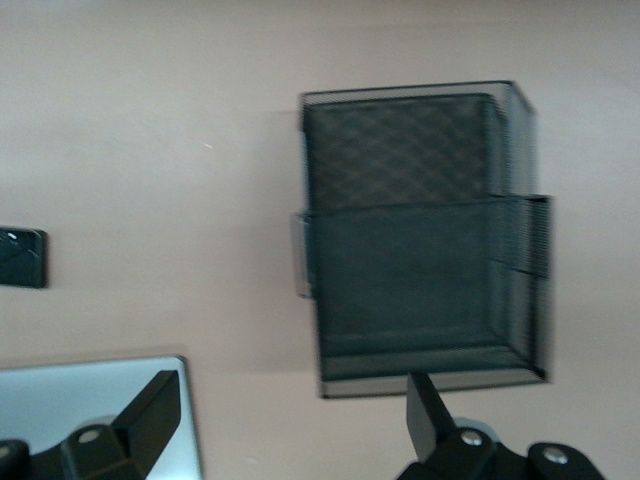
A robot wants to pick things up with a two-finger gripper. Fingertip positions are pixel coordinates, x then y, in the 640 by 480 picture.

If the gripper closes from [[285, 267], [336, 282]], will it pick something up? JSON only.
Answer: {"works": true}

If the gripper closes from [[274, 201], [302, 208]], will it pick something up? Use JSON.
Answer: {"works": false, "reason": "finger_hits_object"}

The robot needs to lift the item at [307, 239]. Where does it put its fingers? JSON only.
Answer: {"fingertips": [[295, 248], [325, 256]]}

